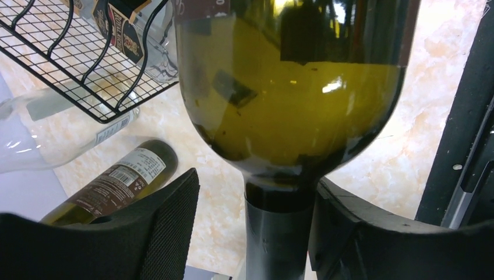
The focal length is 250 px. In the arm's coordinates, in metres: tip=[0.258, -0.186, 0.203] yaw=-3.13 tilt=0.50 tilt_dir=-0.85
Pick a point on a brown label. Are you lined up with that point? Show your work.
Brown label: at (187, 11)
Going straight down, the gripper lands at: (303, 86)
Offset right in the picture ≈ -0.003 m
Offset up in the picture ≈ 0.086 m
Picture right, in the arm's axes = (cos(yaw), sin(yaw)) = (cos(-3.13), sin(-3.13)) = (-1.000, -0.012)
Picture up, in the arm's axes = (-sin(yaw), cos(yaw)) = (0.012, -1.000)
Move = offset right × picture right + offset up × picture up = -0.003 × (-1.000, -0.012) + 0.086 × (0.012, -1.000) = (0.004, -0.086) m
New position = tip + move = (0.258, -0.186) + (0.004, -0.086) = (0.262, -0.272) m
Length of the move = √(0.004² + (-0.086)²) = 0.086 m
Lined up (within 0.02 m)? 0.086 ≥ 0.02, so no
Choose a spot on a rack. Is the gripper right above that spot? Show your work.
Rack: at (50, 53)
Going straight down, the gripper lands at: (303, 86)
Offset right in the picture ≈ -0.222 m
Offset up in the picture ≈ 0.048 m
Picture right, in the arm's axes = (cos(yaw), sin(yaw)) = (cos(-3.13), sin(-3.13)) = (-1.000, -0.012)
Picture up, in the arm's axes = (-sin(yaw), cos(yaw)) = (0.012, -1.000)
Move = offset right × picture right + offset up × picture up = -0.222 × (-1.000, -0.012) + 0.048 × (0.012, -1.000) = (0.223, -0.045) m
New position = tip + move = (0.258, -0.186) + (0.223, -0.045) = (0.481, -0.231) m
Length of the move = √(0.223² + (-0.045)²) = 0.227 m
Lined up (within 0.02 m)? 0.227 ≥ 0.02, so no
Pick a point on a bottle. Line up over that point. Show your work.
Bottle: at (141, 172)
Going straight down, the gripper lands at: (303, 86)
Offset right in the picture ≈ -0.199 m
Offset up in the picture ≈ -0.118 m
Picture right, in the arm's axes = (cos(yaw), sin(yaw)) = (cos(-3.13), sin(-3.13)) = (-1.000, -0.012)
Picture up, in the arm's axes = (-sin(yaw), cos(yaw)) = (0.012, -1.000)
Move = offset right × picture right + offset up × picture up = -0.199 × (-1.000, -0.012) + (-0.118) × (0.012, -1.000) = (0.198, 0.120) m
New position = tip + move = (0.258, -0.186) + (0.198, 0.120) = (0.456, -0.066) m
Length of the move = √(0.198² + 0.120²) = 0.232 m
Already lined up (within 0.02 m)? 0.232 ≥ 0.02, so no
